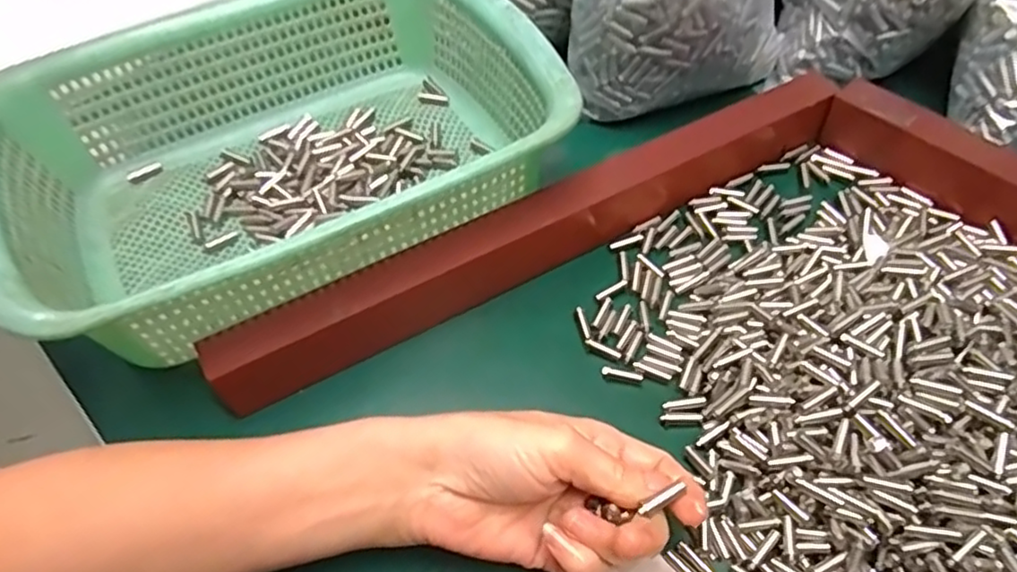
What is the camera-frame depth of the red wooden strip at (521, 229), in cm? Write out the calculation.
Edges: (209, 384), (828, 105)
Actual size across the line of sight ≈ 39.0 cm
Size in the image = sqrt((828 - 209)^2 + (384 - 105)^2) = 679 px
Focal length ≈ 650 px
Depth = focal length * actual size / size in the image = 650 * 39.0 / 679 = 37.3 cm
